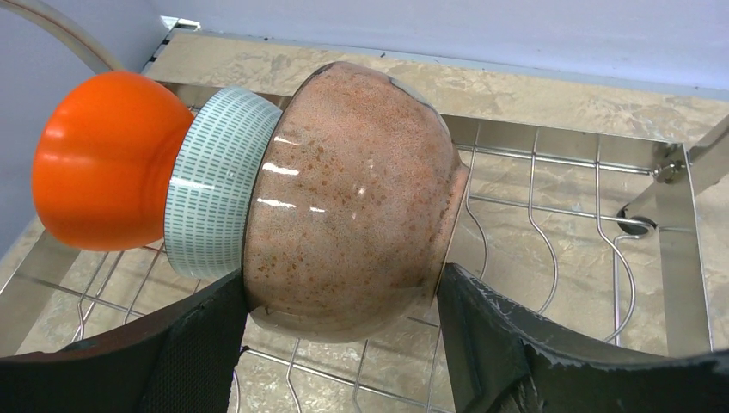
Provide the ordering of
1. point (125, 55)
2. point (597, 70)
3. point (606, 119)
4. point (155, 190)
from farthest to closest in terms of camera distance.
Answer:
1. point (125, 55)
2. point (597, 70)
3. point (606, 119)
4. point (155, 190)

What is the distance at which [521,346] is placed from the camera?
0.071m

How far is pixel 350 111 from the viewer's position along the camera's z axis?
0.127 m

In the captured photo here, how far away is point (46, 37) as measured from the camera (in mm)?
351

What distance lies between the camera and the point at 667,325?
21.3cm

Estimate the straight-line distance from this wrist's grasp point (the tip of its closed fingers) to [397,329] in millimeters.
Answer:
116

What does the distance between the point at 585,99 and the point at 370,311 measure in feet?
0.941

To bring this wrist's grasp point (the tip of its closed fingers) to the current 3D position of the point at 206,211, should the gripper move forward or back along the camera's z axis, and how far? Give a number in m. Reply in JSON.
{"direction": "forward", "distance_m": 0.025}

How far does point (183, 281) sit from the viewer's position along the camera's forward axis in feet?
0.941

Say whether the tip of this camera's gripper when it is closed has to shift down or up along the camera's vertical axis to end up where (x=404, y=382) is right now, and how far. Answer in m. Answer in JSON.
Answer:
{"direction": "down", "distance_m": 0.084}

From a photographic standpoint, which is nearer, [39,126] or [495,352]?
[495,352]

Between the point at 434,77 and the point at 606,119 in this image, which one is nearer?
the point at 606,119

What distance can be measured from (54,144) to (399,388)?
23.2cm

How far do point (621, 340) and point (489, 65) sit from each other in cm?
25.7

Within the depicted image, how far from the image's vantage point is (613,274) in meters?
0.243

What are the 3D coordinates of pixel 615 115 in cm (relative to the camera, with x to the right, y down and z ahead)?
(19.9, -7.7, 29.8)

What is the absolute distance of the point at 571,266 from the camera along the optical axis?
250 mm

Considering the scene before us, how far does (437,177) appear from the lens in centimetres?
12.9

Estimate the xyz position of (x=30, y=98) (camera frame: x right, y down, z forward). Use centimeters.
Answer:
(-32.3, -10.6, 34.8)

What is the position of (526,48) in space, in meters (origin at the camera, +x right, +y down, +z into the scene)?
(0.146, -0.150, 0.341)

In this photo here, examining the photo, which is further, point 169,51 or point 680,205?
point 169,51

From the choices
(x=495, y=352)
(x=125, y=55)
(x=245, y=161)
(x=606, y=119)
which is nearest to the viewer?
(x=495, y=352)

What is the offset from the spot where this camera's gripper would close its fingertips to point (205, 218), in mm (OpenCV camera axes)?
(-70, -21, 25)

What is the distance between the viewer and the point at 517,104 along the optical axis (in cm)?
31.8

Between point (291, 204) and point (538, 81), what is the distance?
0.959 feet

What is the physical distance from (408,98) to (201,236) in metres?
0.116
